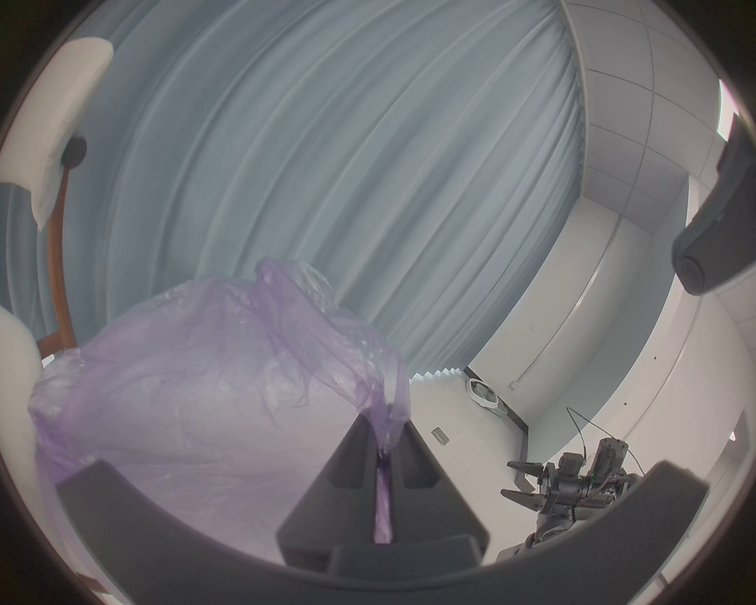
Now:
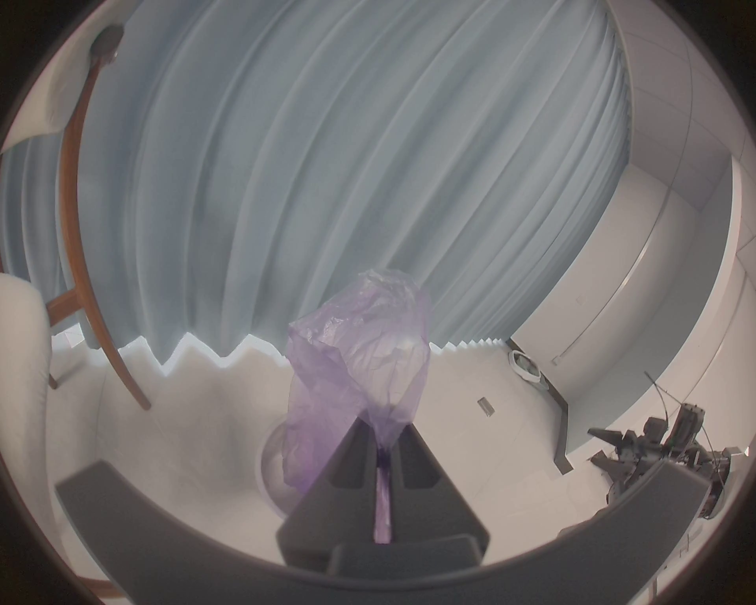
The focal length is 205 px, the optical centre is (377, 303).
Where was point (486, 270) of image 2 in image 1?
[432, 310]
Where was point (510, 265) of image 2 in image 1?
[457, 303]
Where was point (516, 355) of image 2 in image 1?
[474, 382]
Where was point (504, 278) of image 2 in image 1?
[452, 315]
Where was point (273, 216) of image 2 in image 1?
[228, 270]
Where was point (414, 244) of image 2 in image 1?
[358, 292]
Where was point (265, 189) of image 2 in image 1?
[220, 250]
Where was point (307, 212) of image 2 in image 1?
[257, 268]
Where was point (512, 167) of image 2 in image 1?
[452, 218]
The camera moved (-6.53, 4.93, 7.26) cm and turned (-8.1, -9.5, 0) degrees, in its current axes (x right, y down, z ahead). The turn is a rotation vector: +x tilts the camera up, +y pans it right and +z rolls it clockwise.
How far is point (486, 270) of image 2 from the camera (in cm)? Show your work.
Same point in image 1: (432, 310)
Lens distortion: too large to triangulate
Estimated depth ≈ 92.1 cm
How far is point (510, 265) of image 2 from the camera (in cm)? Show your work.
Same point in image 1: (457, 303)
Lens distortion: too large to triangulate
Estimated depth ≈ 100.2 cm
